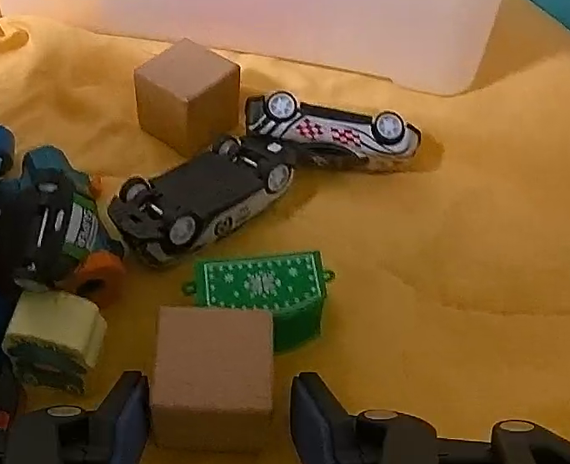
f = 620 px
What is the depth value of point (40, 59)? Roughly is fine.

26 cm.

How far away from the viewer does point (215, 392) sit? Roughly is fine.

14 cm.

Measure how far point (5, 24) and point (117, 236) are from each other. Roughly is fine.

15 cm.

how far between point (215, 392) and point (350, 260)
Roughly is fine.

8 cm.

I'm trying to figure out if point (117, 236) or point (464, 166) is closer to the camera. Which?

Point (117, 236).

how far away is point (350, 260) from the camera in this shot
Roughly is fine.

20 cm.

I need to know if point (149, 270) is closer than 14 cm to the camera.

No.

